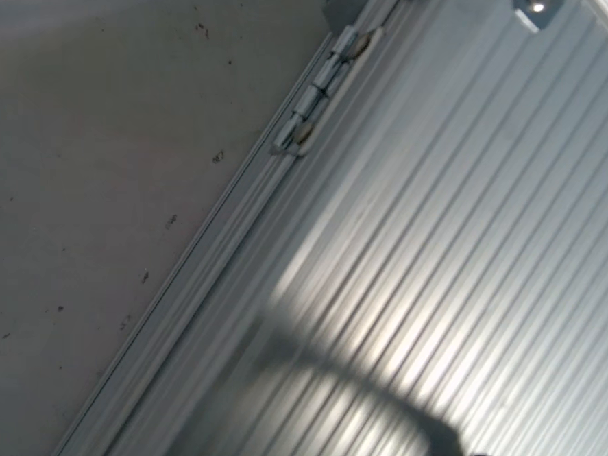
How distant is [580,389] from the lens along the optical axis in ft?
0.36

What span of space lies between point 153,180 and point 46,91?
0.04 metres

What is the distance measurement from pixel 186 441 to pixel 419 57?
0.07 metres

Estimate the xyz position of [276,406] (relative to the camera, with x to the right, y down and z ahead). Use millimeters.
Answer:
(-5, 28, 80)

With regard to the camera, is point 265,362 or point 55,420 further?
point 55,420

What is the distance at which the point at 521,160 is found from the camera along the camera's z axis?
96mm

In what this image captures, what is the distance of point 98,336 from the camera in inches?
5.03

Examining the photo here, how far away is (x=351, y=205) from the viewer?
0.08m

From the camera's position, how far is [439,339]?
0.298 ft

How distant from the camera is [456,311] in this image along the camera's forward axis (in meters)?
0.09

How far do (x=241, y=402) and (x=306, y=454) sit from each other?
1.6cm

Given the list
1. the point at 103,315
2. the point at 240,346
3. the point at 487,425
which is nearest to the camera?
the point at 240,346

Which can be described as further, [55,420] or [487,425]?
[55,420]

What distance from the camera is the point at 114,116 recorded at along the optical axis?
118 millimetres

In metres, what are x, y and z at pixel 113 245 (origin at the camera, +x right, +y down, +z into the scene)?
(-0.054, 0.004, 0.124)

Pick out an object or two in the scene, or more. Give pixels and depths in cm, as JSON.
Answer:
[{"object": "ribbed lid", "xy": [527, 262], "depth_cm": 9.8}]

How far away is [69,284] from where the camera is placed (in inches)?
4.80

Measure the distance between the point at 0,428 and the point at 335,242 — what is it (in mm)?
110
